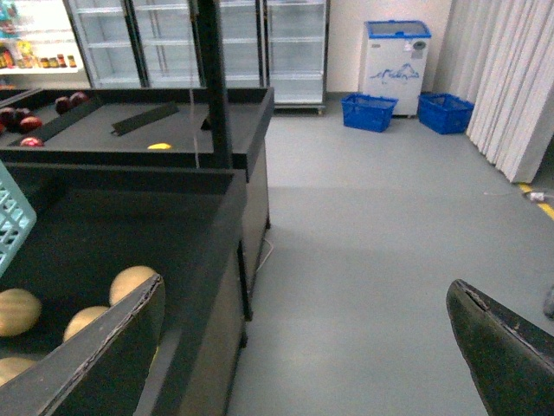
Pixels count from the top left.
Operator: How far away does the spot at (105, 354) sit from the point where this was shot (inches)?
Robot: About 2.7 in
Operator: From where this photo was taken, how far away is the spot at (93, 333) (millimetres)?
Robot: About 73 mm
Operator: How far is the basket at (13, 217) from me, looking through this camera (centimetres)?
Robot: About 49.4 cm
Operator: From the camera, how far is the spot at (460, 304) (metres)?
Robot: About 0.092 m
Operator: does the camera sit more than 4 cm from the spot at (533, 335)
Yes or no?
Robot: Yes
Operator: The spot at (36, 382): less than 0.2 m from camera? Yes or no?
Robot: Yes
